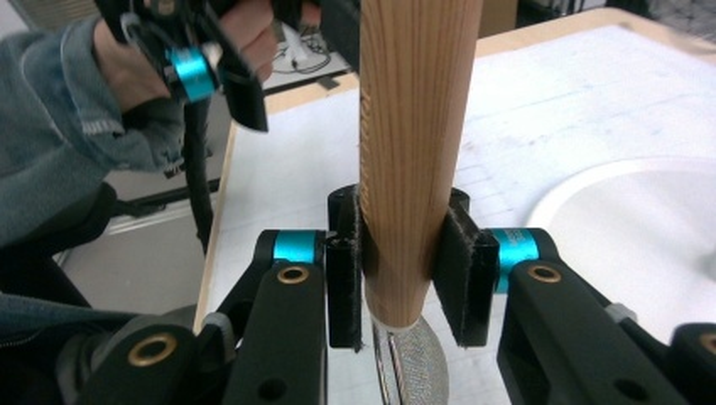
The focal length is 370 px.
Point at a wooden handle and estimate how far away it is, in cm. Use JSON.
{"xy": [419, 32], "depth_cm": 6.3}
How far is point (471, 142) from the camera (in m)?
0.35
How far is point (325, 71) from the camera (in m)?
1.91
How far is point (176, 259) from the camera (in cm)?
125.8
